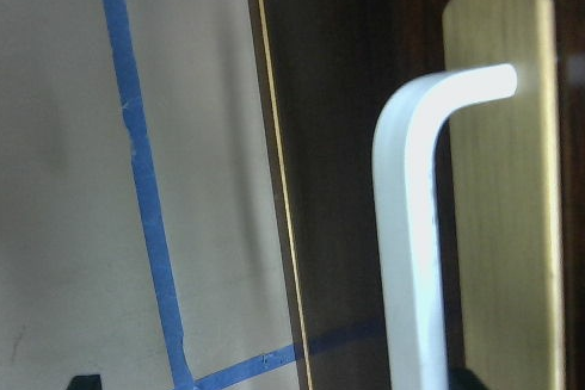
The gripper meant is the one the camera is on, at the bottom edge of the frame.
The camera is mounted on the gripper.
> Along the approach axis only, how far from the fingertips to the drawer at [342, 136], in mm? Use a full sentence.
The axial distance from the jaws to the drawer at [342, 136] is 63 mm.
> Which direction along each gripper axis, and how far, to get the fingertips on the brass-coloured backing strip at [509, 197], in mm? Use a full sentence.
My fingers reach the brass-coloured backing strip at [509, 197] once I move 56 mm right, 58 mm up and 21 mm back.
> What's the planar correction from the current tool axis to the drawer at [342, 136], in mm? Use a full sentence.
To face the drawer at [342, 136] head-on, the hand should translate 32 mm right and 70 mm up.
> Could you work out how far sideways the hand needs to shift to line up with the curved white handle at [407, 257], in mm? Use a full sentence.
The horizontal offset in the image from the tool tip to the curved white handle at [407, 257] is 30 mm right.
